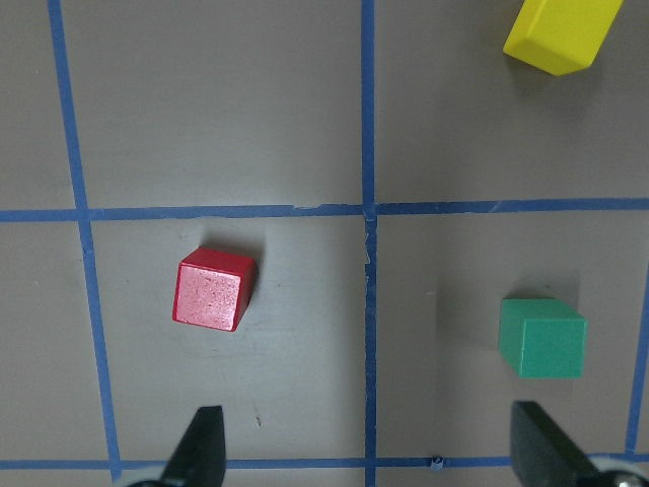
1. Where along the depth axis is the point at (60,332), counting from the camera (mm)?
416 millimetres
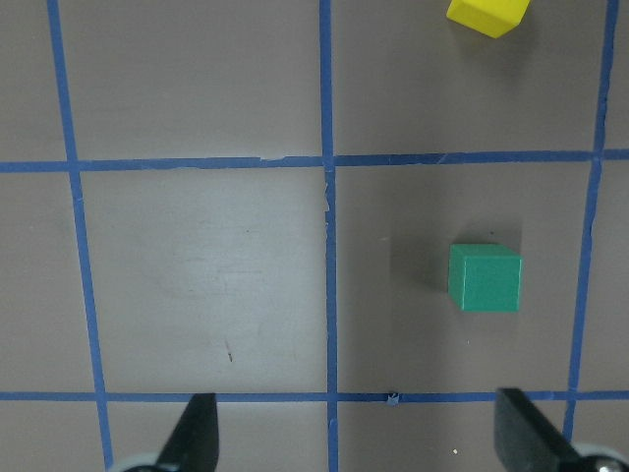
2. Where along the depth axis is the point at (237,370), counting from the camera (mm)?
465 millimetres
